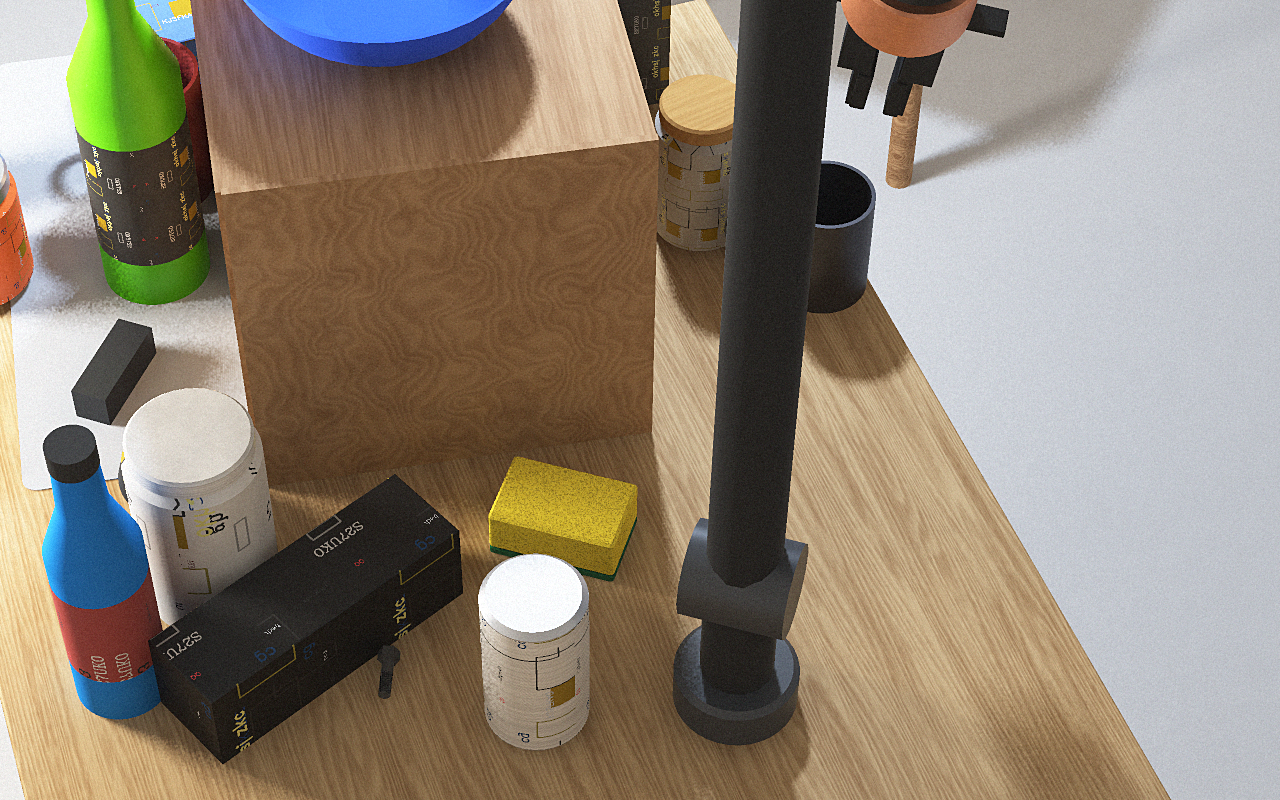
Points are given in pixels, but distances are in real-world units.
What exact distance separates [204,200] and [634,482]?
417mm

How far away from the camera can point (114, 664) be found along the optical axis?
5.286 ft

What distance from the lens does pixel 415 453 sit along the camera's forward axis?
1784 mm

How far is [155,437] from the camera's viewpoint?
1607 millimetres

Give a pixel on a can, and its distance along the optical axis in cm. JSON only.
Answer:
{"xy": [535, 651], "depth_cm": 156.0}

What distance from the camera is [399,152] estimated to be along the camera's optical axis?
1.60 m

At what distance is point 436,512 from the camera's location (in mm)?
1682

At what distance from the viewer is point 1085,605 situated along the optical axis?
247.5 cm

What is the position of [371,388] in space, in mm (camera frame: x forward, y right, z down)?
(1727, -176, -8)

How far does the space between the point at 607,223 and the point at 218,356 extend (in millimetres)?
352

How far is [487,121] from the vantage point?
162.0cm

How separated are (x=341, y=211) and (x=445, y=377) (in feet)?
0.56

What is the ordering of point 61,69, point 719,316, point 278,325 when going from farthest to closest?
point 61,69, point 719,316, point 278,325

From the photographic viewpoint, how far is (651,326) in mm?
1735

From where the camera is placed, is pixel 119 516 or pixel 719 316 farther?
pixel 719 316

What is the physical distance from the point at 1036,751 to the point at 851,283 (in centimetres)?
39.3

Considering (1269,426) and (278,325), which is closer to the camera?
(278,325)

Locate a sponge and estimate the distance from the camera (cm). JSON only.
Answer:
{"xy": [563, 516], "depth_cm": 171.7}

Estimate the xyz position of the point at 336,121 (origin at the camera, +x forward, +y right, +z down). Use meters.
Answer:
(1.618, -0.186, -0.171)
